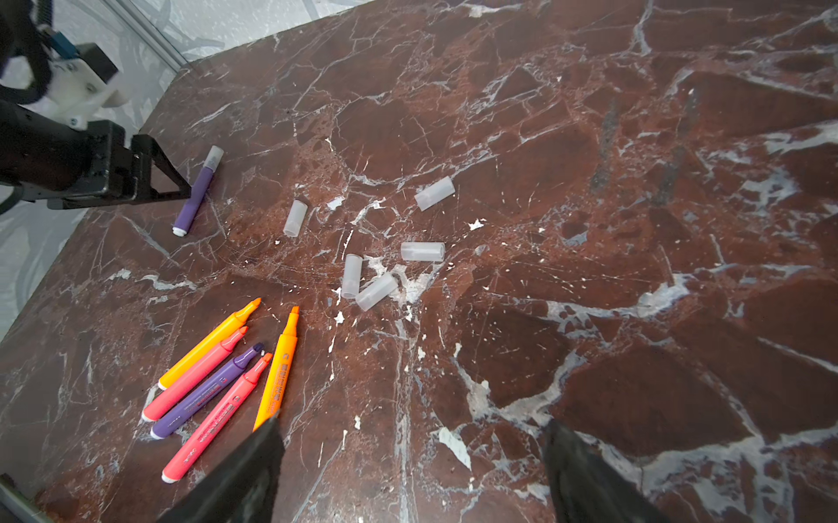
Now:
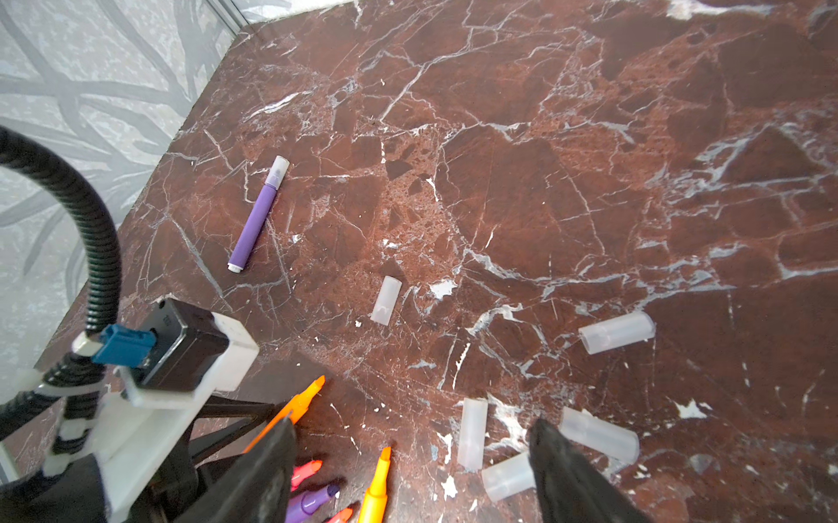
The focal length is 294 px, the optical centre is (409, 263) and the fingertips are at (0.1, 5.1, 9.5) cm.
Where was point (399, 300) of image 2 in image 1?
[306, 218]
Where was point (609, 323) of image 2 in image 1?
[429, 190]
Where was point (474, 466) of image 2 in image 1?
[351, 294]
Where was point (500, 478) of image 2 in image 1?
[366, 292]
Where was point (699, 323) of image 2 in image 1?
[481, 178]
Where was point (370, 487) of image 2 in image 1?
[284, 331]
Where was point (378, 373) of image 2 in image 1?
[291, 268]
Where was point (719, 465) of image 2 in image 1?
[489, 247]
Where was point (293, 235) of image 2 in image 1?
[227, 199]
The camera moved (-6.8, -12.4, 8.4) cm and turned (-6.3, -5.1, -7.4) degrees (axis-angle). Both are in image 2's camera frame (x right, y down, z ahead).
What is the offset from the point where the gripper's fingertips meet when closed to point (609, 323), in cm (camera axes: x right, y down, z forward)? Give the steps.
Same point in image 1: (429, 190)
Lens distortion: small, but non-square pixels can throw off triangulation
Estimated depth ≈ 17.7 cm
Right of the camera ≈ 12.0 cm
Down from the camera ≈ 3.4 cm
Offset = (right, down, depth) - fingertips = (12.0, 3.4, 17.7) - (0.1, 5.1, 9.5) = (11.9, -1.7, 8.2) cm
Between the fingers? no
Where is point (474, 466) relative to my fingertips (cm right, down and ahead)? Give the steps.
Same point in image 1: (351, 294)
Lens distortion: small
With the camera's turn undone = (351, 294) rotated by (6.3, 5.1, 7.4) degrees = (377, 256)
Shift in y = 256 - 466 = -210 px
Pixels from centre = 256 - 263 = -7 px
Depth = (focal length × move down - pixels from centre × move ahead) / shift = (294 × (-12.4) - (-7) × 8.4) / (-210) = (-3645.6 - (-58.8)) / (-210) = -3586.8 / (-210) = 17.1 cm
Right of the camera ≈ 3.8 cm
Down from the camera ≈ 11.0 cm
Offset = (right, down, depth) - fingertips = (3.8, 11.0, 17.1) - (0.1, 5.1, 9.5) = (3.7, 5.9, 7.6) cm
Between the fingers? no
